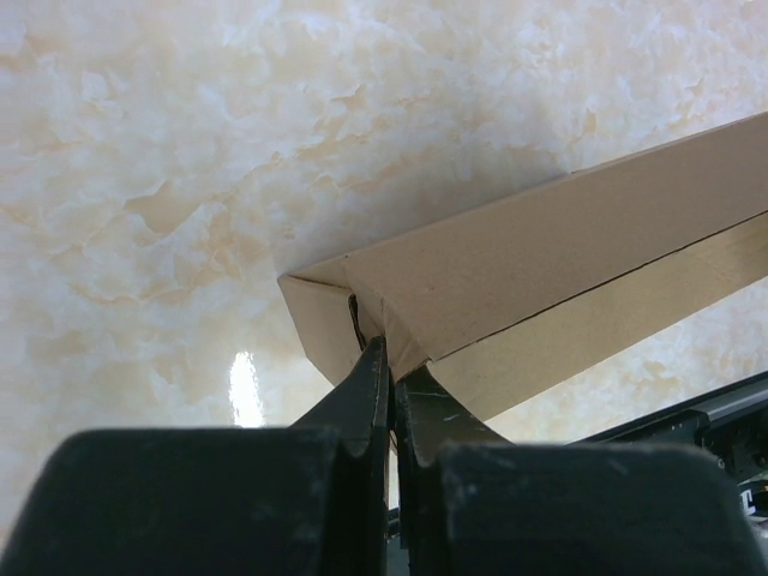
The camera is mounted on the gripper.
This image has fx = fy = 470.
How big is the sideways gap from the hand to the plain brown corrugated cardboard box at column 510, row 294, and which way?
Options: 2.9 cm left | 2.9 cm right
2.9 cm right
